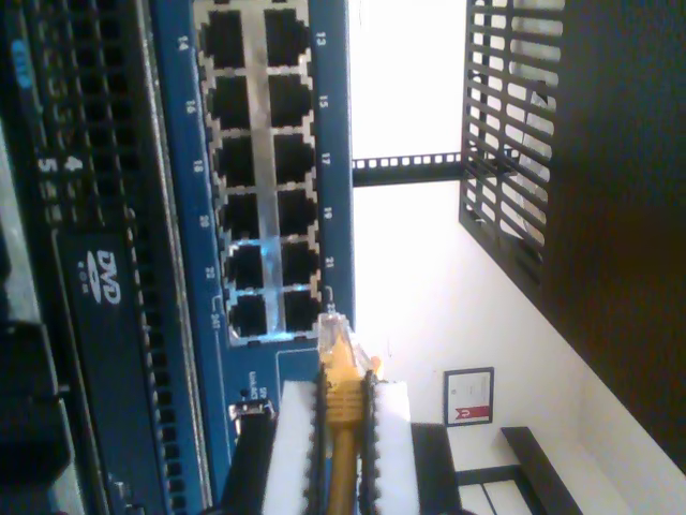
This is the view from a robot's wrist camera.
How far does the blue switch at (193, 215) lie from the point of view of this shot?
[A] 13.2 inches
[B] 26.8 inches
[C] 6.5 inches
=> C
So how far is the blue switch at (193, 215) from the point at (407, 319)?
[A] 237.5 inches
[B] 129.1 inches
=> B
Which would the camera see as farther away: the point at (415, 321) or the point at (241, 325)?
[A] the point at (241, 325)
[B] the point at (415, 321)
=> B
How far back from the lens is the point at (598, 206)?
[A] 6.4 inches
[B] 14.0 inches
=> B
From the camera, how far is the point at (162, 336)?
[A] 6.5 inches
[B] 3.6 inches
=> A
